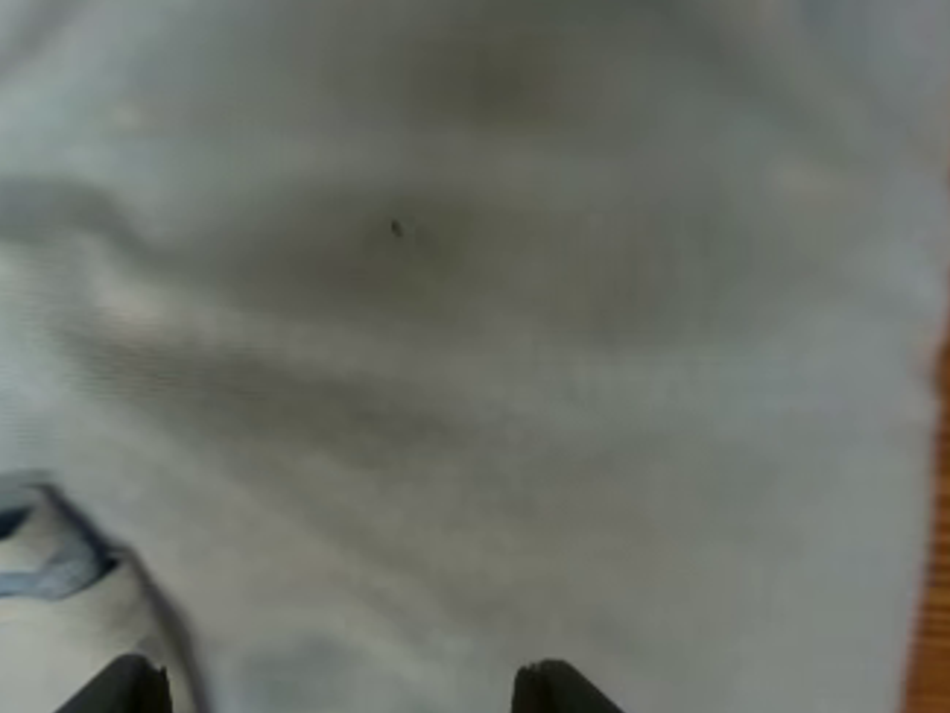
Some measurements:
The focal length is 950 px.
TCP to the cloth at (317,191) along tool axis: 3.0 in
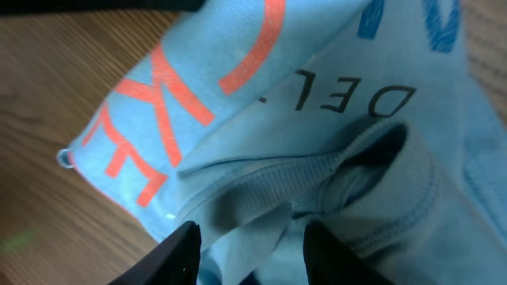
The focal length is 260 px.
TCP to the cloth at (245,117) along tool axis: 1.3 in
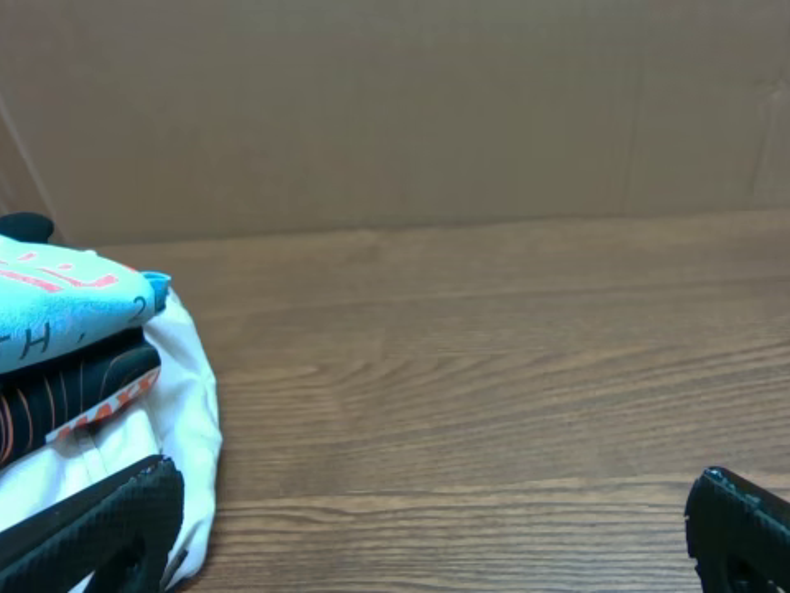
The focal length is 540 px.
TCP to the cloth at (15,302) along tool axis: 4.8 in
